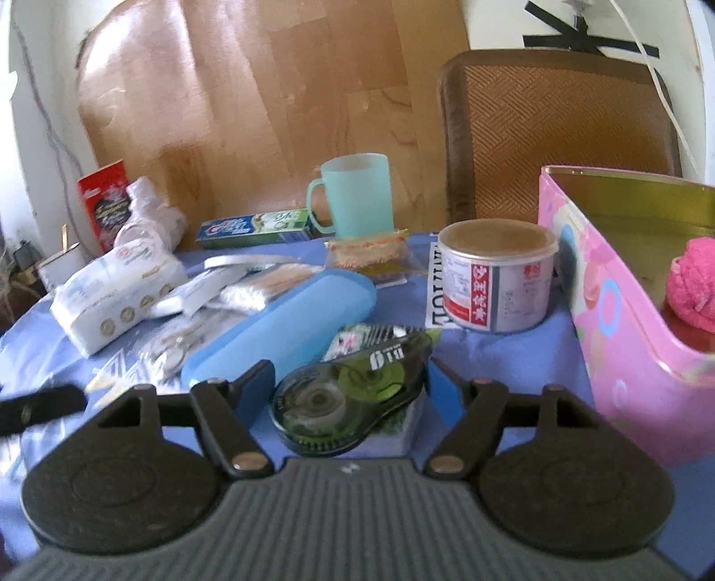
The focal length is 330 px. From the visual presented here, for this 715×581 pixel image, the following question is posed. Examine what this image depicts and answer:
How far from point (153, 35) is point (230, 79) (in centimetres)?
21.1

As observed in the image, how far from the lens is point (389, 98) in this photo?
0.387m

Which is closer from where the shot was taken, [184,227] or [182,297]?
[182,297]

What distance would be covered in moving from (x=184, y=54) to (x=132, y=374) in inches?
19.72

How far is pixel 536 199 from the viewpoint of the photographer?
0.359 meters

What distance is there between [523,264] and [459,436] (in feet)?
0.477

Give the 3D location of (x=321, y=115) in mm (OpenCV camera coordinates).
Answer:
(-39, -241, 422)

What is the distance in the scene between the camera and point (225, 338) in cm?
19.7

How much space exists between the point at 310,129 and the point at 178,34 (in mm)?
311

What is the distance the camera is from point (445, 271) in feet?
0.716

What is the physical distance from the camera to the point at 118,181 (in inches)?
16.98

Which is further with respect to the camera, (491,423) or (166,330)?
(166,330)

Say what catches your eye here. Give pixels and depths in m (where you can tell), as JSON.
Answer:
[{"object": "green correction-tape dispenser", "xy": [352, 393], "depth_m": 0.117}, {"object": "pink knitted ball", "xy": [694, 286]}, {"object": "red label", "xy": [480, 296], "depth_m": 0.196}, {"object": "long blue plastic case", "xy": [287, 322], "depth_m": 0.206}, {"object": "pink box", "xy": [620, 322], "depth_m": 0.113}, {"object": "mint green mug", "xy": [358, 196], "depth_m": 0.367}]

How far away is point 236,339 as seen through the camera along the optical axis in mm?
195

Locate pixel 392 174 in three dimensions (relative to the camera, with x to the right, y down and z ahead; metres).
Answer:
(0.060, -0.155, 0.439)

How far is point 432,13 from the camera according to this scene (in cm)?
30.4

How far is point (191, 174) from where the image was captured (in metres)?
0.525

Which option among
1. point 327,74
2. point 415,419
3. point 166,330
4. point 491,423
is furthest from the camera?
point 327,74
